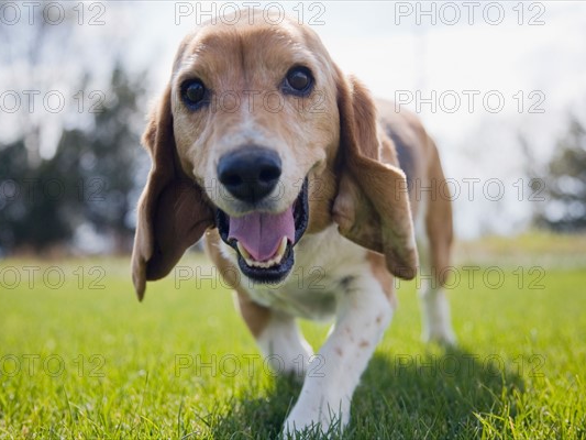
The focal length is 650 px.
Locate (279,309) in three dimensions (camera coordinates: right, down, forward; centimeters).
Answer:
(-8, 54, 388)

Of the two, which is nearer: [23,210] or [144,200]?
[144,200]

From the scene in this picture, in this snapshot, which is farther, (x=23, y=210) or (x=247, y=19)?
(x=23, y=210)

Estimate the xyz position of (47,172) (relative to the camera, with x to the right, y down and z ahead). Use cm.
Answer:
(-1048, -205, 2744)

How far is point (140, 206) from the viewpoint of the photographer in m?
3.38

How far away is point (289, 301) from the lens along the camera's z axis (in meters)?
3.62

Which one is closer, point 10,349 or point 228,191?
point 228,191

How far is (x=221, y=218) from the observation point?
2995 millimetres

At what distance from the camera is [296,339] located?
394 centimetres

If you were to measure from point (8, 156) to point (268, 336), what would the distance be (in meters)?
25.4

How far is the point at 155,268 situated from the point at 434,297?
2.68 m

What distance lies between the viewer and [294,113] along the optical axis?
9.29ft

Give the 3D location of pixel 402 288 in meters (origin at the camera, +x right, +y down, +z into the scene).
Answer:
(1.99, 1.25, 11.74)

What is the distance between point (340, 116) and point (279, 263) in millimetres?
863

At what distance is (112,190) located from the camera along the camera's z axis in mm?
28328

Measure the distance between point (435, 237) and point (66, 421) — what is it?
3.24 m

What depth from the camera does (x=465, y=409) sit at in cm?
300

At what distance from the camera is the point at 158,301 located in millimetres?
10030

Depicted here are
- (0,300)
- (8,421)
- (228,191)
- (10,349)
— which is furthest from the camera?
(0,300)

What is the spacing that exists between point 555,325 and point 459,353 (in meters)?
2.07

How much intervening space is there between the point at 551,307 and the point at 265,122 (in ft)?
21.6

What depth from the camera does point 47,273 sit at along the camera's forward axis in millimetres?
18094

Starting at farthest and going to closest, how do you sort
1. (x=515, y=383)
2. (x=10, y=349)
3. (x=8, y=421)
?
(x=10, y=349), (x=515, y=383), (x=8, y=421)
